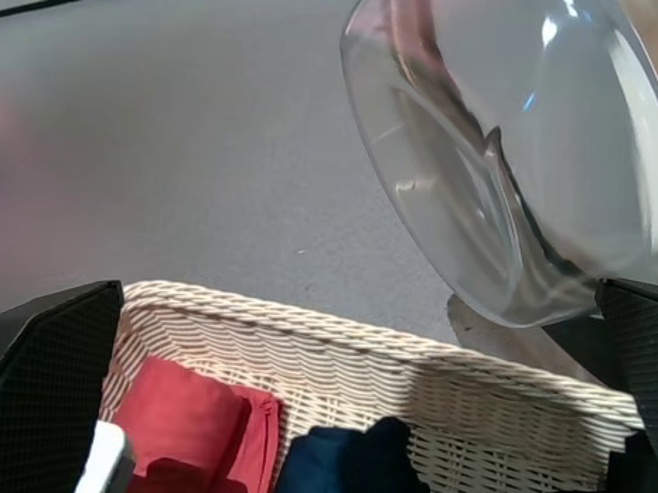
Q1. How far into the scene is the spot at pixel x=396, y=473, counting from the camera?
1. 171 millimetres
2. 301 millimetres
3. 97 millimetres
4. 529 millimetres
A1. 2

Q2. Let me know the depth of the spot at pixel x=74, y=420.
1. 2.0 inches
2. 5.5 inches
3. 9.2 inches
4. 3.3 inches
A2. 4

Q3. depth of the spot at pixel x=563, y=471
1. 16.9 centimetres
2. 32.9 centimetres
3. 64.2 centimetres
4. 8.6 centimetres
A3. 2

